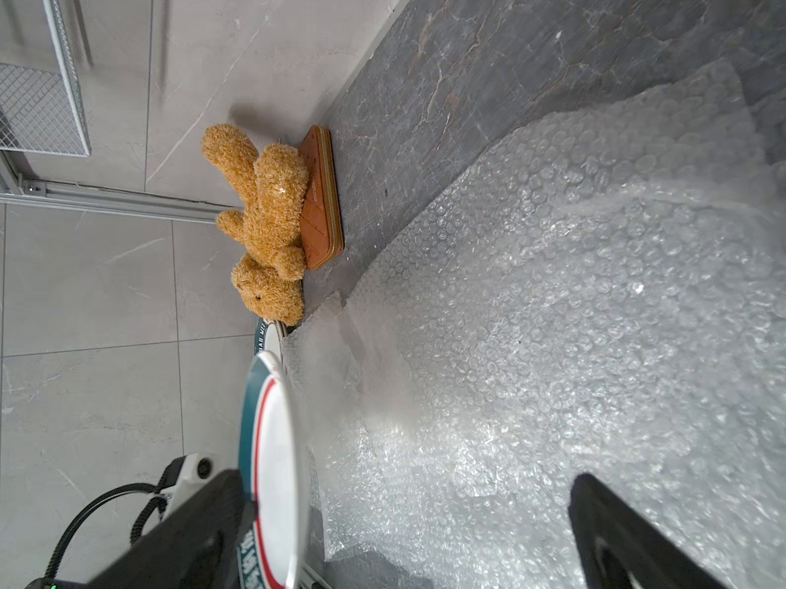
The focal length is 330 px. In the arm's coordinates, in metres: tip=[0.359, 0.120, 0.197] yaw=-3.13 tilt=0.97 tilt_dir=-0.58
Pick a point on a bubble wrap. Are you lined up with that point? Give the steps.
Bubble wrap: at (591, 320)
Going straight down, the gripper lands at: (635, 389)
Offset right in the image ≈ -0.026 m
Offset up in the image ≈ 0.039 m
Image right, in the arm's axes = (cos(yaw), sin(yaw)) = (cos(-3.13), sin(-3.13)) = (-1.000, -0.012)
Image up, in the arm's axes = (-sin(yaw), cos(yaw)) = (0.012, -1.000)
Move = offset right · image right + offset up · image up = -0.026 · (-1.000, -0.012) + 0.039 · (0.012, -1.000) = (0.026, -0.039) m
Target = tip + move = (0.359, 0.120) + (0.026, -0.039) = (0.385, 0.081) m
Length of the move = √(0.026² + (-0.039)²) = 0.047 m
Lined up (within 0.02 m)? 0.047 ≥ 0.02, so no
